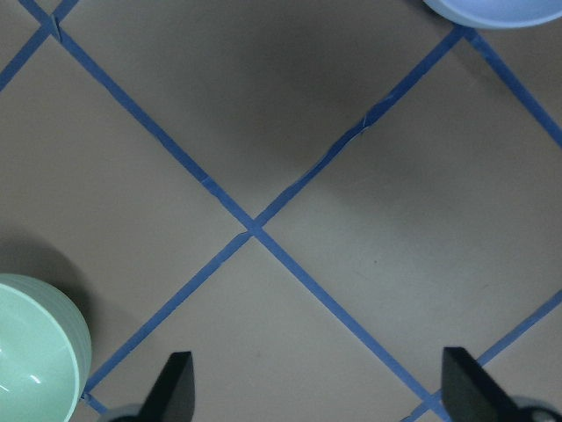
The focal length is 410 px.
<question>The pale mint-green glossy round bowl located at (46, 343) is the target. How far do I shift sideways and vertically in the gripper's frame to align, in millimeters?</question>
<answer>232 left; 86 down</answer>
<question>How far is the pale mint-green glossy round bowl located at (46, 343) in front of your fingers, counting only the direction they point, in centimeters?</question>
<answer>20.2</answer>
